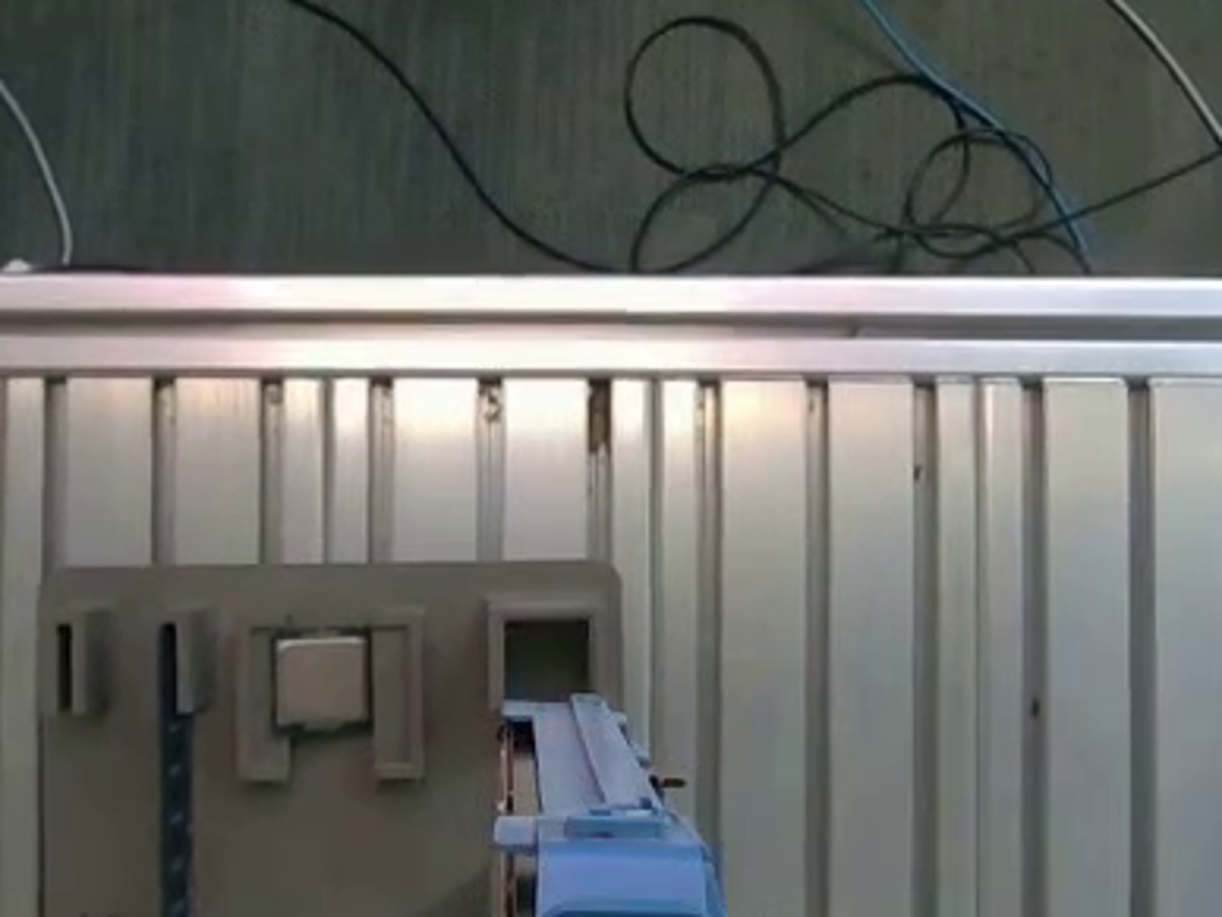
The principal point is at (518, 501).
Taking the camera as the origin, where is the small flat silver chip? Express it as x, y, z in mm along x right, y up, z forward. -69, -62, 439
